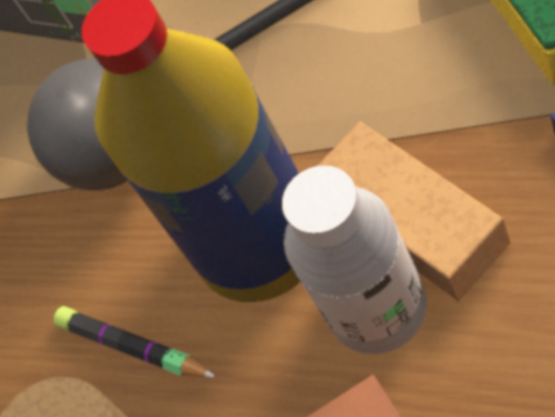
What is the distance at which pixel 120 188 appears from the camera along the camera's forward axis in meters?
0.702

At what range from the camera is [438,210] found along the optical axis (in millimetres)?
614

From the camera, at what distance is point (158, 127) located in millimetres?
531

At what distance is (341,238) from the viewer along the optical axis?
0.542 m

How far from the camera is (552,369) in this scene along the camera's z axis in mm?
592

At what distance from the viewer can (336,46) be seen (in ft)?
2.312

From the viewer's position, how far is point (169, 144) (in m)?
0.534

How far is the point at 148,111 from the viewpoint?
0.527 metres
